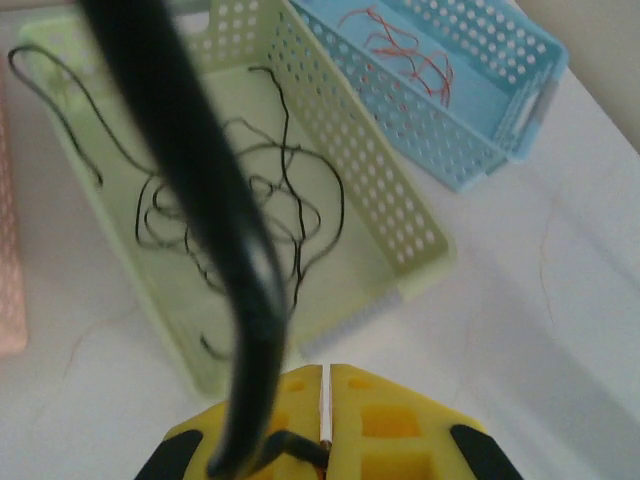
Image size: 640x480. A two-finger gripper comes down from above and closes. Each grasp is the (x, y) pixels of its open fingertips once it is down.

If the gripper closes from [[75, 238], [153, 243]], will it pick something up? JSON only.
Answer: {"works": true}

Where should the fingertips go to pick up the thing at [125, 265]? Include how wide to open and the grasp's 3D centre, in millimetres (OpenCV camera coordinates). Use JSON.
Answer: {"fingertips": [[97, 260], [141, 238]], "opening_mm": 29, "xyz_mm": [-131, 6, 255]}

